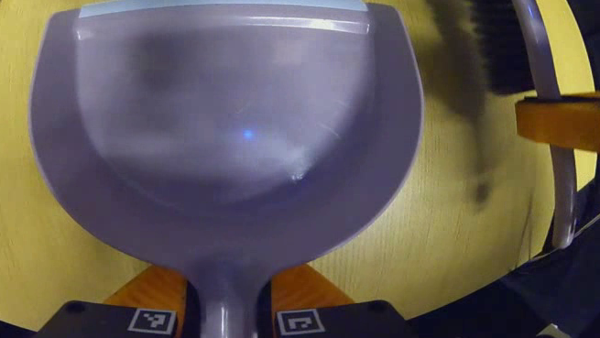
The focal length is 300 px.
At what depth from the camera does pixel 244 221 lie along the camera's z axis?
139 millimetres

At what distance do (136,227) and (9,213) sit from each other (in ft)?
0.367

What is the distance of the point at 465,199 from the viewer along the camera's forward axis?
209 millimetres

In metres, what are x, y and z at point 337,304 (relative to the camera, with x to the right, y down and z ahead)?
(0.016, 0.054, 0.094)

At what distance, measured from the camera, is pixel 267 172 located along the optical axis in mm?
150

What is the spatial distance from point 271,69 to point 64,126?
114 millimetres

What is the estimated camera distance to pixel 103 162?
0.412 ft

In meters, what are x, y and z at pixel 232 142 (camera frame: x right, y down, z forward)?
(-0.034, -0.015, 0.144)

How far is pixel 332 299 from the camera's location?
97mm

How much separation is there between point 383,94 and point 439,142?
0.237ft

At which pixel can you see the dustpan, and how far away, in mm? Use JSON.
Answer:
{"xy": [228, 117], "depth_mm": 143}

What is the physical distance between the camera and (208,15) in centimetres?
12.5

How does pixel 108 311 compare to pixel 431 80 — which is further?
pixel 431 80

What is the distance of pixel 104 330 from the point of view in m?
0.057

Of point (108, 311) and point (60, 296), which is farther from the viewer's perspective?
point (60, 296)

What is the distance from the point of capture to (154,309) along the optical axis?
7.4cm

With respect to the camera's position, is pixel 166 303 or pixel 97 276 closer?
pixel 166 303

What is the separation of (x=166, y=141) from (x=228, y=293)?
8.9cm
